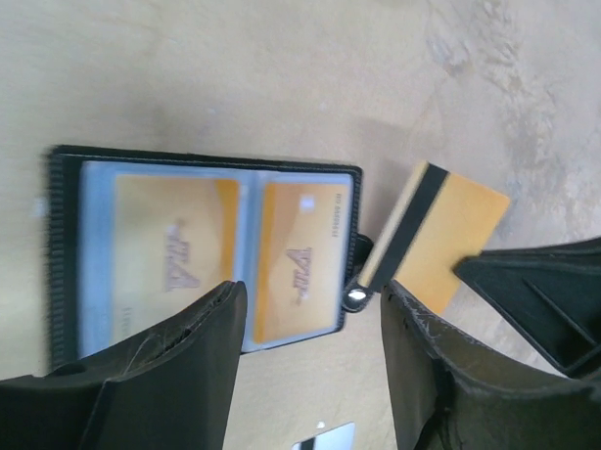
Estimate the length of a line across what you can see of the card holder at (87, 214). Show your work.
Physical size ≈ 15.2 cm
Opposite edges: (48, 256), (353, 259)
Size in the image = √((353 − 48)² + (259 − 256)²) = 305 px
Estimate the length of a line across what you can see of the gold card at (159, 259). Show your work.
Physical size ≈ 5.2 cm
Opposite edges: (114, 258), (233, 261)
Size in the image = √((233 − 114)² + (261 − 258)²) = 119 px
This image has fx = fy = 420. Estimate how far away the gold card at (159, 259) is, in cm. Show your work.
Depth = focal length × physical size ÷ size in the image = 420 × 5.2 ÷ 119 = 18.4 cm
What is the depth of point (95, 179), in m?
0.160
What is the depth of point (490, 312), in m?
0.394
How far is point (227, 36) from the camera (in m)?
0.189
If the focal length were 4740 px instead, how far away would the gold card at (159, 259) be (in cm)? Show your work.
Depth = focal length × physical size ÷ size in the image = 4740 × 5.2 ÷ 119 = 207.1 cm
